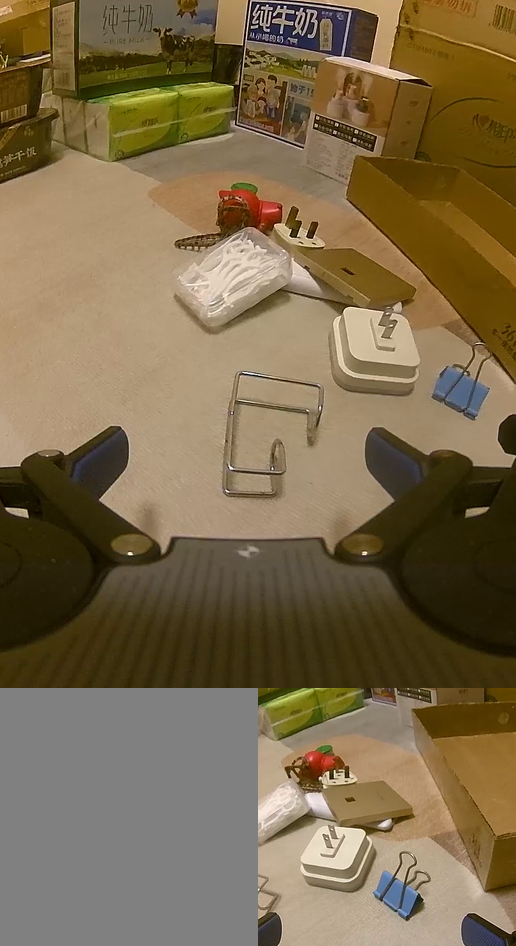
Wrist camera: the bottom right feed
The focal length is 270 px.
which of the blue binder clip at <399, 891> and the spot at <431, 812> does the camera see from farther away the spot at <431, 812>
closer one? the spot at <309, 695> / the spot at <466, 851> the spot at <466, 851>
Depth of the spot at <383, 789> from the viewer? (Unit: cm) 36.6 centimetres
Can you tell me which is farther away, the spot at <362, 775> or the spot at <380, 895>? the spot at <362, 775>
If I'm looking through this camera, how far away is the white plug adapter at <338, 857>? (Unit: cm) 25.7 centimetres
